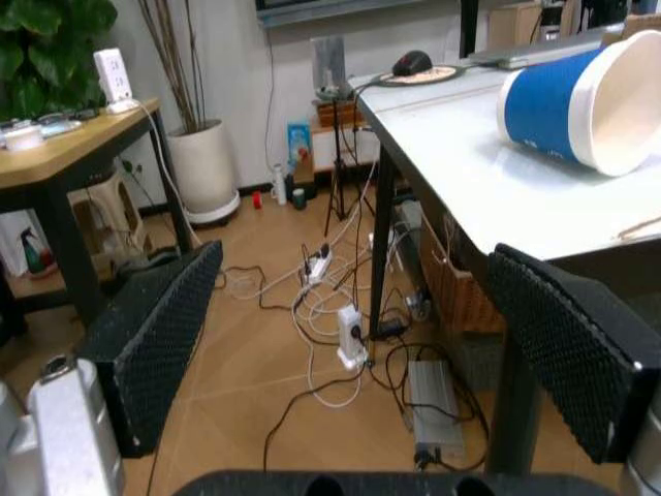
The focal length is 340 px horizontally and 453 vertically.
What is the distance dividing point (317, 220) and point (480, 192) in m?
1.943

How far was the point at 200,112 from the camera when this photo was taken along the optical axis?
7.732 ft

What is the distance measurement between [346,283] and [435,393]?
677 mm

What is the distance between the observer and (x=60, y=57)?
178.1cm

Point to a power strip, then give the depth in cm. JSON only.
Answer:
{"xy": [349, 335], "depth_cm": 121.1}

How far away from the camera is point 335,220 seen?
2164mm

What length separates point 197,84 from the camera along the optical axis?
233.3cm

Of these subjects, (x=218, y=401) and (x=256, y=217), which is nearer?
(x=218, y=401)

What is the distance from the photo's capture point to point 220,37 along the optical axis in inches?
91.32

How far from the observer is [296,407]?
116.1 centimetres

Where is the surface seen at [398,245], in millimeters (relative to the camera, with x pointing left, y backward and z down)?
(-356, -1703, -9)

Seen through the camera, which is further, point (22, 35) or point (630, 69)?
point (22, 35)

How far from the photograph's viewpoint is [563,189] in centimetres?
27.1

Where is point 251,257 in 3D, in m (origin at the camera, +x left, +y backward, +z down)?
(0.455, -1.973, 0.045)

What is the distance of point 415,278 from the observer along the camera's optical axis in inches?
57.82

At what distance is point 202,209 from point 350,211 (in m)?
0.997

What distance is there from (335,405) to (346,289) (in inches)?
21.35

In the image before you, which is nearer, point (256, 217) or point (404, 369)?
point (404, 369)
